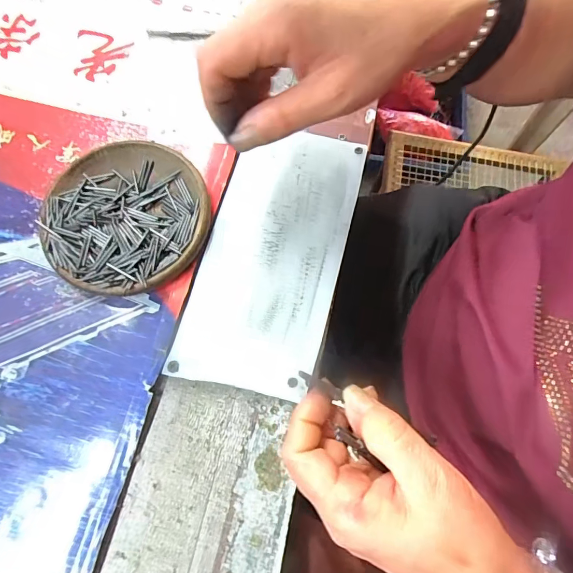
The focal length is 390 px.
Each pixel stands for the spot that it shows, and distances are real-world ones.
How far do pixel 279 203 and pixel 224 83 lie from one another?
106 millimetres

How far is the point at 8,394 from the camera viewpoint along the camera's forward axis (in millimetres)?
249

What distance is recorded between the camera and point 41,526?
227mm

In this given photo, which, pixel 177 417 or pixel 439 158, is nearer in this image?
pixel 177 417

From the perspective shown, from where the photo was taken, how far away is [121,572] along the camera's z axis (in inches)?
8.80

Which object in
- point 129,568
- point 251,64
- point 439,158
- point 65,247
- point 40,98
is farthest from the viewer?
point 439,158

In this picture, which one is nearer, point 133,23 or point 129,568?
point 129,568

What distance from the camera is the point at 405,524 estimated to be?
17.4 centimetres

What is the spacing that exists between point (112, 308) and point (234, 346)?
89 mm

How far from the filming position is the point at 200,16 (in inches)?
13.51

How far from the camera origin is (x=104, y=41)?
33.7 centimetres

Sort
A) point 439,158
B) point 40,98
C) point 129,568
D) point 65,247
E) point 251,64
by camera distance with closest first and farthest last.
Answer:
point 251,64, point 129,568, point 65,247, point 40,98, point 439,158

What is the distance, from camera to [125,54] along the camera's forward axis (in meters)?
0.33

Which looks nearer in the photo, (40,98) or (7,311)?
(7,311)

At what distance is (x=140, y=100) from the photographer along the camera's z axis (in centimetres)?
31.7

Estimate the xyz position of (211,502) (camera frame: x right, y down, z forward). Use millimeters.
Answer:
(-45, 129, 236)

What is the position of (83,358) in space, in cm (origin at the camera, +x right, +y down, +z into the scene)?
(-13.3, 4.7, 25.7)

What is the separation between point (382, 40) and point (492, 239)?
20.2cm

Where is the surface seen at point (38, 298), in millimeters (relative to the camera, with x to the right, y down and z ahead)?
(-169, 8, 268)

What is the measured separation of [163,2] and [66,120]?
0.14 m

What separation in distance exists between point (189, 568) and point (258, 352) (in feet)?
0.42

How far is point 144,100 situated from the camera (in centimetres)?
31.8

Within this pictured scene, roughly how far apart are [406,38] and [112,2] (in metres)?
0.30
